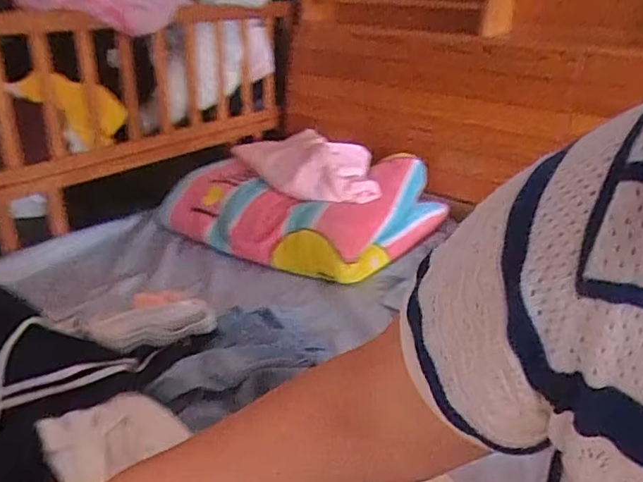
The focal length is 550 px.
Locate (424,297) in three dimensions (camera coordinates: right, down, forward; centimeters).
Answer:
(5.3, 2.9, 28.4)

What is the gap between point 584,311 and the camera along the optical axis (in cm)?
20.3

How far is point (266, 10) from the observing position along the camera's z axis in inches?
52.49

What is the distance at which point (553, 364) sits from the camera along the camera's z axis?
220 millimetres

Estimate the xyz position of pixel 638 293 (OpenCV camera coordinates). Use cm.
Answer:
(10.8, 1.8, 19.1)

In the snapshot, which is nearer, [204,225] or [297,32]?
[204,225]

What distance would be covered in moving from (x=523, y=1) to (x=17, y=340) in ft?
3.804

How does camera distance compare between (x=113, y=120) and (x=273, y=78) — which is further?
(x=273, y=78)

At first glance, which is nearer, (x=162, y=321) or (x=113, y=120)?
(x=162, y=321)

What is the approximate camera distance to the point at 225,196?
3.872 feet

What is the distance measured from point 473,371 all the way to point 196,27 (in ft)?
3.710

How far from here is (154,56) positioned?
115.2cm

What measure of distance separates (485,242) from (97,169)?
3.273ft

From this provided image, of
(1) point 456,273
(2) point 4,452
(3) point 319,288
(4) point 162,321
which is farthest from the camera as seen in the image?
(3) point 319,288

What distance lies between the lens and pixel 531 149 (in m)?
1.216

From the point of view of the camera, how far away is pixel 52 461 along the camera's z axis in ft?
1.952

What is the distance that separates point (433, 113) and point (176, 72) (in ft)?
1.893

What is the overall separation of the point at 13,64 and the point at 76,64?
0.120 meters

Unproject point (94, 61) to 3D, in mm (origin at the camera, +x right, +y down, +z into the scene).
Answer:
(-442, -348, 1053)

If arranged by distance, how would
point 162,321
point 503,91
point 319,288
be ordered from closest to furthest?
point 162,321 → point 319,288 → point 503,91

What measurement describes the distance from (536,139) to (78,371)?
993mm

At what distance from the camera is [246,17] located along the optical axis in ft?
4.334

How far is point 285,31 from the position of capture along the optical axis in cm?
143.2
